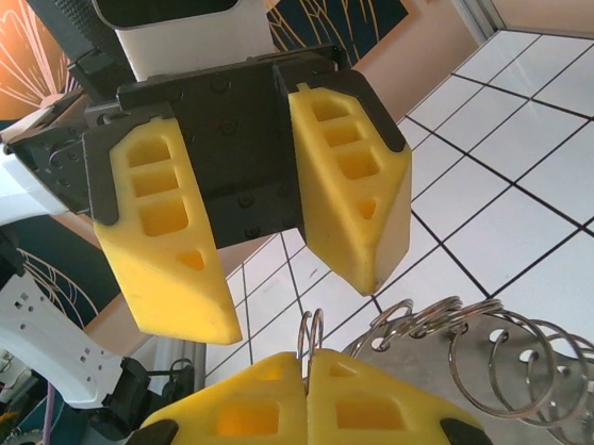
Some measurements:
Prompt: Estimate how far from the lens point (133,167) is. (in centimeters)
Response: 10.9 centimeters

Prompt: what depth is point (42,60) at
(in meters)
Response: 0.646 meters

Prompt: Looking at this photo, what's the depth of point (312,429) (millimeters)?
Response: 61 millimeters

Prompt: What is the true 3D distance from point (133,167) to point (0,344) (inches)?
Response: 17.0 inches

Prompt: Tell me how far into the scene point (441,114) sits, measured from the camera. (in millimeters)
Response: 643 millimeters

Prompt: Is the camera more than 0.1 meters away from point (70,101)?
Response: yes

